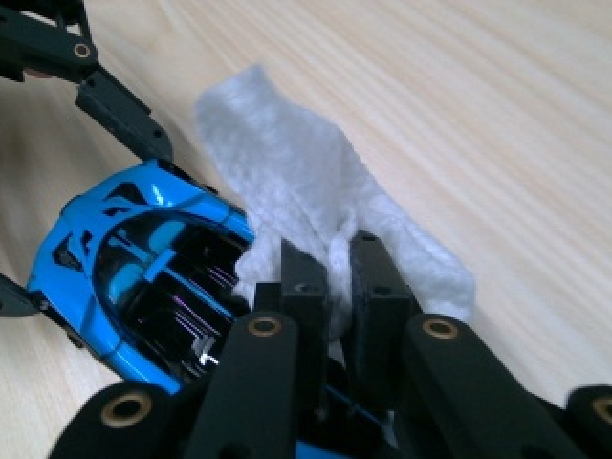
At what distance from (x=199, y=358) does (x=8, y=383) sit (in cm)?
9.3

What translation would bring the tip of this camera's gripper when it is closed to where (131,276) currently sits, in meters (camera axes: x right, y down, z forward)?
(-0.060, 0.009, 0.019)

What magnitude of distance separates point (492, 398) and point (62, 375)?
14.5 centimetres

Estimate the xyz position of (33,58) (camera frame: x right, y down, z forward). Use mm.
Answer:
(-95, -59, 139)

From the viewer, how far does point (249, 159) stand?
0.349 ft

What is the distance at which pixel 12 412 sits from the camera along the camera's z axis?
0.138m

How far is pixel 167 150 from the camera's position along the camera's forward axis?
0.156 metres

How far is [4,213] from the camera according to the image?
0.177m

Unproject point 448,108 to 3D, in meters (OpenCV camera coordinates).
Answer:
(0.062, -0.053, 0.185)

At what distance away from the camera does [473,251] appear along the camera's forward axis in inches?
6.05

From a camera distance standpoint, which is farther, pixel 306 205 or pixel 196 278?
pixel 196 278

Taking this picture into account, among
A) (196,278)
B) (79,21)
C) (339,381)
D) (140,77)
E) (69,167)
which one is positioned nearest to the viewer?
(339,381)

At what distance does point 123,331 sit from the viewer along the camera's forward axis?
0.123 meters

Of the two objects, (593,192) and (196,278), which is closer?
(196,278)

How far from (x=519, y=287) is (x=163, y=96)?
6.96 inches

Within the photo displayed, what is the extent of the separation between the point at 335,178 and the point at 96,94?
99mm

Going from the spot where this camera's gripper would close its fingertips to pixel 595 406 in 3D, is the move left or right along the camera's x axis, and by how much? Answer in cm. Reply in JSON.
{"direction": "right", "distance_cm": 3.4}

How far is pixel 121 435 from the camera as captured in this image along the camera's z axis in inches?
1.94

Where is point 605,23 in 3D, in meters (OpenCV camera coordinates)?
(0.141, -0.097, 0.202)

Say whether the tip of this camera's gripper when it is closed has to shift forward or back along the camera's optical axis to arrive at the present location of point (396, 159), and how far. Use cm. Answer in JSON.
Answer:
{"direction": "forward", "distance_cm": 6.2}

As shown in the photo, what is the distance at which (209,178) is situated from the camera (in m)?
0.177

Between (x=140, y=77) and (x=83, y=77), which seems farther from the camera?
(x=140, y=77)

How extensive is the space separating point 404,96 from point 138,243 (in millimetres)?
131

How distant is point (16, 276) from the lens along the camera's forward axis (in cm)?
16.2

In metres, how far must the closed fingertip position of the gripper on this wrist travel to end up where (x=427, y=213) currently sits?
0.067

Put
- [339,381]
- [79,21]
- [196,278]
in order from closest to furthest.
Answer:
[339,381], [196,278], [79,21]

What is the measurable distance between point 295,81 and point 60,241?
12.5cm
